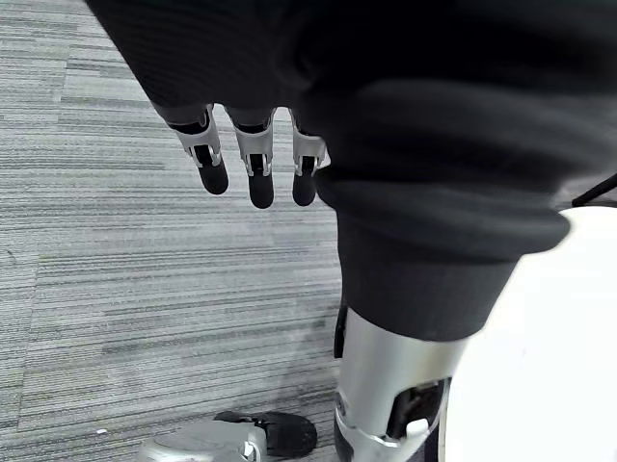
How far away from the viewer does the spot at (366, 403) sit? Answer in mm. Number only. 78
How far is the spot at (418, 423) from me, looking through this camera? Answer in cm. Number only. 8.2
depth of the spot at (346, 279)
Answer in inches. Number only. 2.8
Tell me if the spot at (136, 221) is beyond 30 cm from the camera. Yep
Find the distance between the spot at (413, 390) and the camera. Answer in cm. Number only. 7.3
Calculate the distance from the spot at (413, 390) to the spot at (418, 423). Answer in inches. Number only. 0.7
